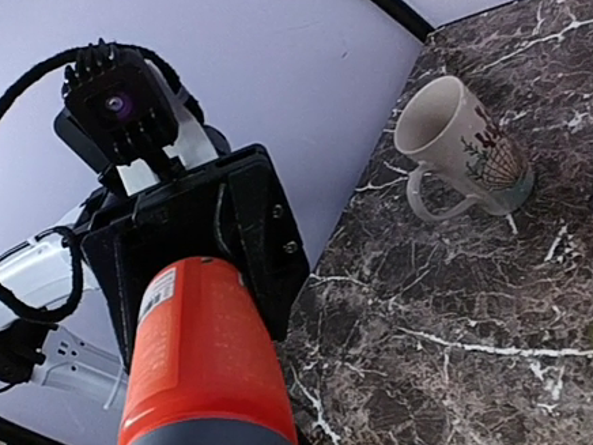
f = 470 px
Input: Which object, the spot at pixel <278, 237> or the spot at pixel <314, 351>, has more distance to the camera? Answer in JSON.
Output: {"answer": "spot at pixel <314, 351>"}
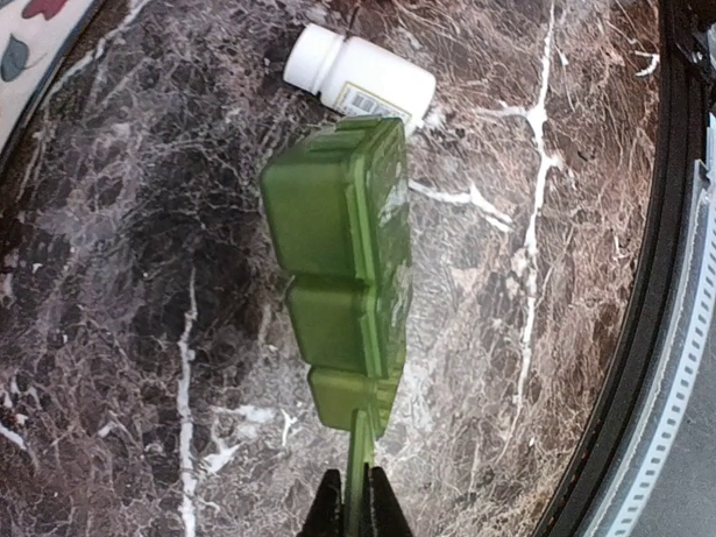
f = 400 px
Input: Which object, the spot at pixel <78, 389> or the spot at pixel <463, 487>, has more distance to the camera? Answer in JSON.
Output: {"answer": "spot at pixel <463, 487>"}
